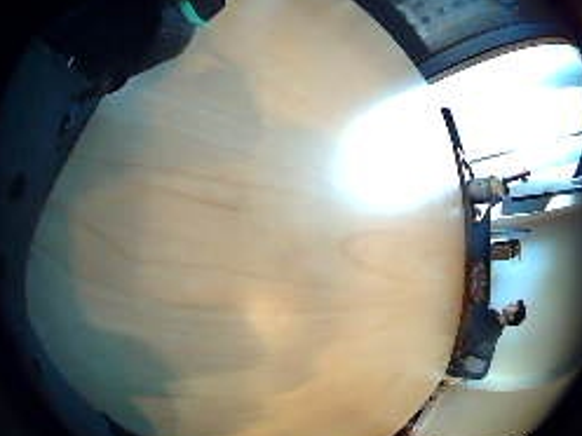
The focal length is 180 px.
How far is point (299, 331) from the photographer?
11.8cm

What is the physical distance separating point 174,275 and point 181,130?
0.082 m

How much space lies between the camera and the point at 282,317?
4.40 inches

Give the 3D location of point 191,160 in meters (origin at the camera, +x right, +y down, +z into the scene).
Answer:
(-0.057, -0.031, 0.092)

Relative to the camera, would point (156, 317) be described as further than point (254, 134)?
No

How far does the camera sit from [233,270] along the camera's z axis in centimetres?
10.0

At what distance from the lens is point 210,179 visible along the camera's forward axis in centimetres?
9.6

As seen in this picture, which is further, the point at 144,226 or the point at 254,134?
the point at 254,134

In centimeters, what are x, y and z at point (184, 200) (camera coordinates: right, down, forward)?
(-5.8, -0.8, 9.0)

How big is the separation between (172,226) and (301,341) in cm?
11.4

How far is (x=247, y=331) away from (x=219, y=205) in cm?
7.8

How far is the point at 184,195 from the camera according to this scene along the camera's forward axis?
0.295 ft

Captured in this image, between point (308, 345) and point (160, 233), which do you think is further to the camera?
point (308, 345)

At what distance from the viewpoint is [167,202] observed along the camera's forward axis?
0.086 metres

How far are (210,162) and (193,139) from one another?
1.8 cm

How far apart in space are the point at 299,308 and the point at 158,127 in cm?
14.5

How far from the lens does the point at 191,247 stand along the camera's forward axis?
0.298 ft

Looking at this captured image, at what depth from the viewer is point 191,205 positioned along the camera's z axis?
9.2 centimetres

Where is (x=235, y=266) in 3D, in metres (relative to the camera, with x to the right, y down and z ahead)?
(-0.031, 0.028, 0.101)

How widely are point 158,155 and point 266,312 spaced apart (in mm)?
111

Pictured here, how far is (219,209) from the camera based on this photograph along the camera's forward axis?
98 mm
